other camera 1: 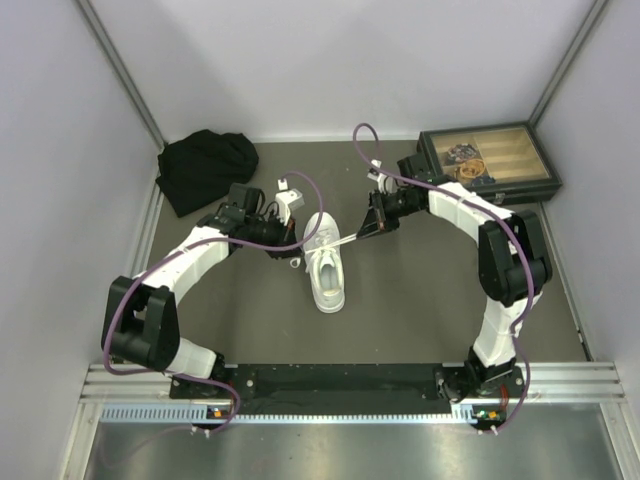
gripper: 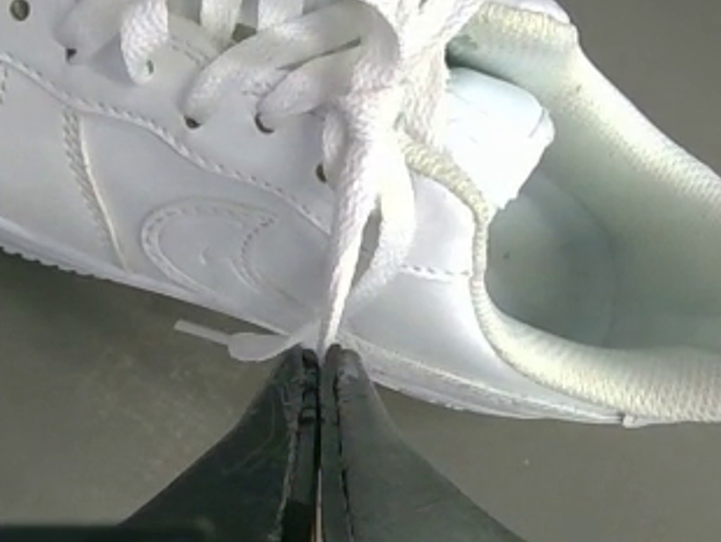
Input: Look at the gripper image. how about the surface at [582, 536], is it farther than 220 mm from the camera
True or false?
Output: True
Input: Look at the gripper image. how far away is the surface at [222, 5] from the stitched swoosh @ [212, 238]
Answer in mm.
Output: 47
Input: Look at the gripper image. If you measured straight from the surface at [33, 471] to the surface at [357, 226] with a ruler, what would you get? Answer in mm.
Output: 134
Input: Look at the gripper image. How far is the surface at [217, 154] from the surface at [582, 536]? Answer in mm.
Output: 210
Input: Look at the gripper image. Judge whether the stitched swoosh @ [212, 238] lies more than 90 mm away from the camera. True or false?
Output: True
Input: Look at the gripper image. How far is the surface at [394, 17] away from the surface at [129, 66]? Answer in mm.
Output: 47
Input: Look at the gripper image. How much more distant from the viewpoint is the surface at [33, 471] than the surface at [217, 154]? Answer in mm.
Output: 67
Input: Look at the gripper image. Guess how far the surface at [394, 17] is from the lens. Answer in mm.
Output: 150
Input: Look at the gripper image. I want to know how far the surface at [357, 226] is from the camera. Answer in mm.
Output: 152
